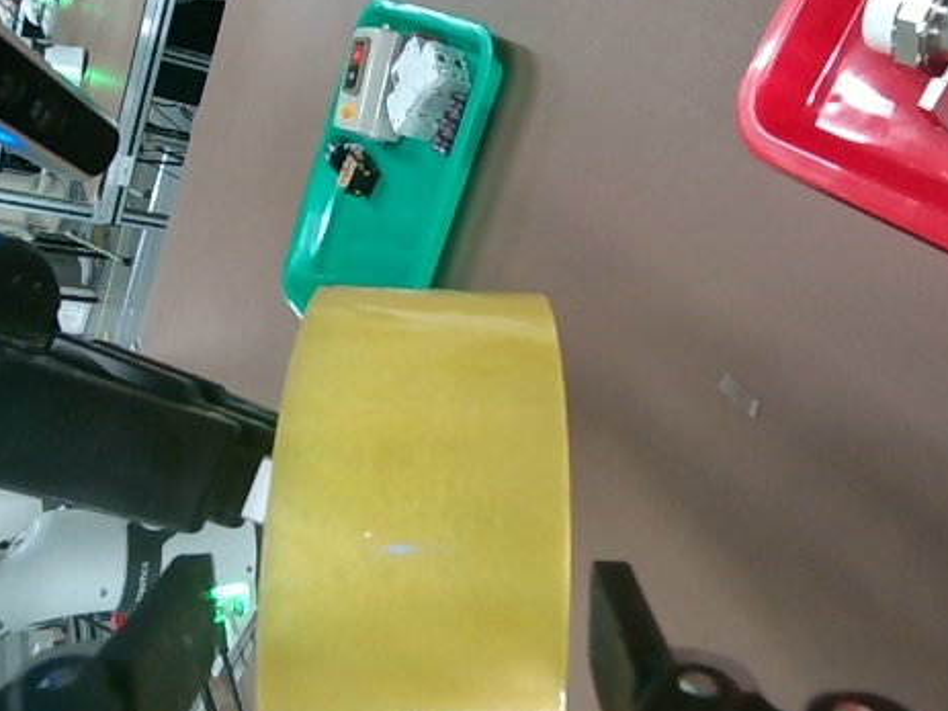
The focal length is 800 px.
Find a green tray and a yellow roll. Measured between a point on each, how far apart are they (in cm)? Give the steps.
Green tray: at (383, 238), depth ≈ 77.3 cm
Yellow roll: at (416, 546), depth ≈ 13.7 cm
Difference across the image ≈ 12.4 cm
Depth difference = 77.3 - 13.7 = 63.6 cm
Straight-line distance = sqrt(difference across the image^2 + depth difference^2) = sqrt(12.4^2 + 63.6^2) = 64.8 cm
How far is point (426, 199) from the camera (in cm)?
71.8
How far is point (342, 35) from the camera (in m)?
0.91
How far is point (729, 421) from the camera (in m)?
0.44
